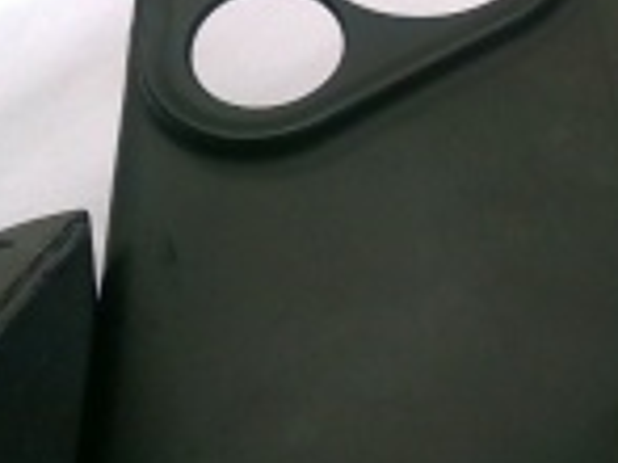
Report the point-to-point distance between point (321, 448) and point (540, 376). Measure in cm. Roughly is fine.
2 centimetres
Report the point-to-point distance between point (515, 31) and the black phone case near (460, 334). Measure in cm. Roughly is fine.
3 centimetres
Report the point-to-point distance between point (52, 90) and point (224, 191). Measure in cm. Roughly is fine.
12 centimetres
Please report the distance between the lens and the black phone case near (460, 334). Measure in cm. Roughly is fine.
8 centimetres
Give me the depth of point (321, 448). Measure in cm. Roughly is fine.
8 centimetres
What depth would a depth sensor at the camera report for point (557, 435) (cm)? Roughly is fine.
8 centimetres
